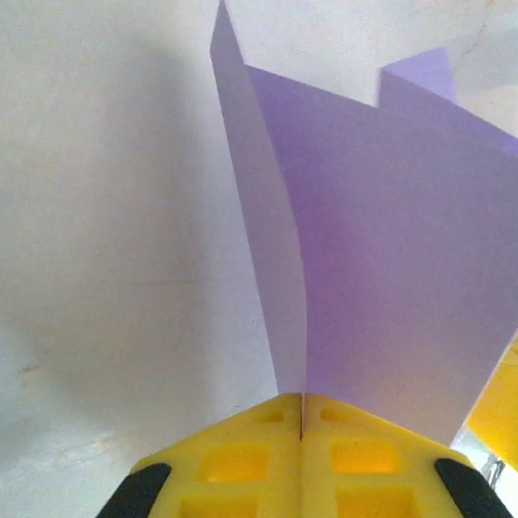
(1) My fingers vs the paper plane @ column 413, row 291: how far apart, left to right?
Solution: 2.4 cm right
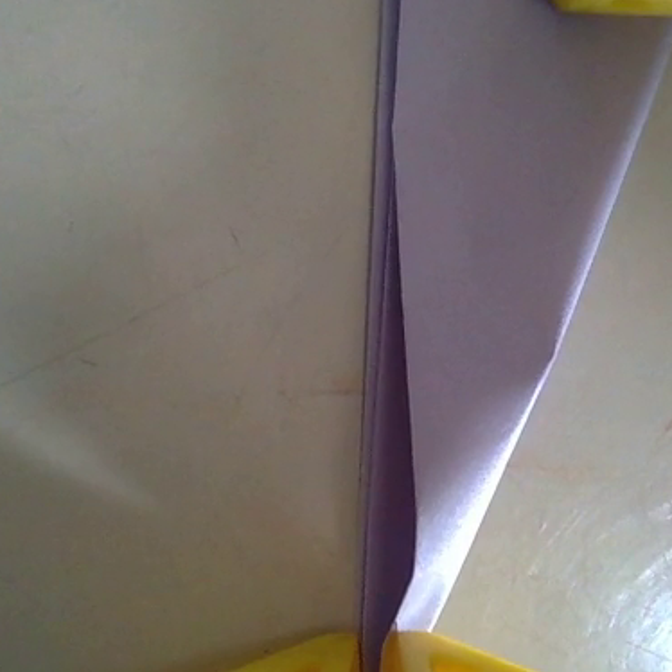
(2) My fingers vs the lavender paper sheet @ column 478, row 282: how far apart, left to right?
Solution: 1.4 cm right
